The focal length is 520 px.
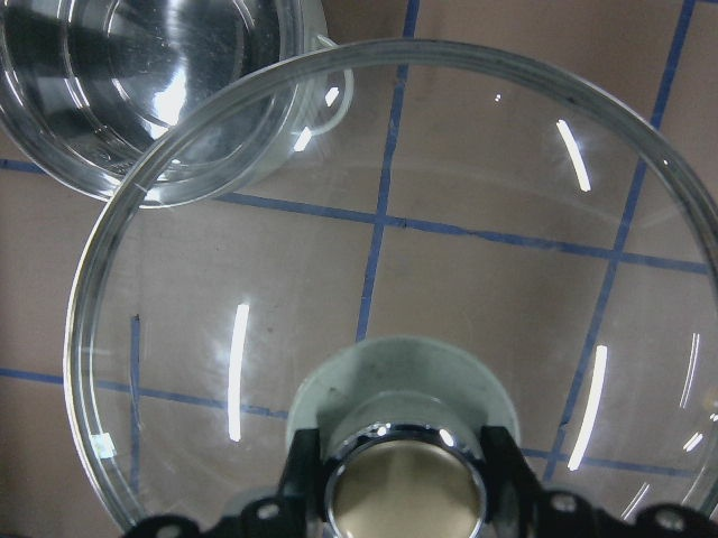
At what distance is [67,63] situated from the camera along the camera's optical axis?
0.428 metres

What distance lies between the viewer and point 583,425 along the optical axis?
0.569 metres

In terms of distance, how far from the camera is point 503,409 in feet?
0.526

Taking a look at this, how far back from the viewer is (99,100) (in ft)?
1.476

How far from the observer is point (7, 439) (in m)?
0.620

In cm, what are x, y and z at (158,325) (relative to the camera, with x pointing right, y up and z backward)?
(-18.8, -5.2, -48.3)

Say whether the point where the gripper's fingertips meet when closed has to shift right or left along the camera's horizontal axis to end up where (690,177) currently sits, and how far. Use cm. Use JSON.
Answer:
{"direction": "right", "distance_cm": 10.7}

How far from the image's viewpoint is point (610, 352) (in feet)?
1.783

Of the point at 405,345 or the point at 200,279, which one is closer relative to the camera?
the point at 405,345

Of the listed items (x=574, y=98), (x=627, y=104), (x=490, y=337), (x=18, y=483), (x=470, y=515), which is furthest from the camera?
(x=18, y=483)

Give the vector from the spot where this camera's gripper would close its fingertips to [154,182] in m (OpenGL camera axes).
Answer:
(-0.089, 0.090, -0.036)

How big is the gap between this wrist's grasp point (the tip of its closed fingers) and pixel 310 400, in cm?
3.2

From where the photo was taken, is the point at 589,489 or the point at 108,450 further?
the point at 589,489

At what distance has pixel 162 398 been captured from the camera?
49.7 centimetres

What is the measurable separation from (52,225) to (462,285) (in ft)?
1.411

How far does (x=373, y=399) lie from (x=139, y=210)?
0.376 feet

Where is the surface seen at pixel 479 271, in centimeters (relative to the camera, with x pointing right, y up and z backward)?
(12.0, -0.3, -52.8)

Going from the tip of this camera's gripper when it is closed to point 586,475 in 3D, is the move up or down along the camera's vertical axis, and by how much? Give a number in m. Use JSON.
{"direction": "down", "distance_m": 0.174}

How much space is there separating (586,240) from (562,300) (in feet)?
0.215

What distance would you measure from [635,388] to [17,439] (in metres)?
0.709

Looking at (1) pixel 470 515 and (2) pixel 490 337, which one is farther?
(2) pixel 490 337

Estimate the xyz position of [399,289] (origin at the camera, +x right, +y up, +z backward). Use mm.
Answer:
(40, -21, -538)

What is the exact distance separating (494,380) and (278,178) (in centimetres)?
38.6

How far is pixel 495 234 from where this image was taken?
51.6 cm

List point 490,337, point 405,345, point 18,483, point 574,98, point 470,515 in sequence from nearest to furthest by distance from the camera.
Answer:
point 470,515
point 405,345
point 574,98
point 490,337
point 18,483

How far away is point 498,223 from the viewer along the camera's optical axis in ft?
1.683

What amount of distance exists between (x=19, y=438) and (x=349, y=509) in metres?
0.645
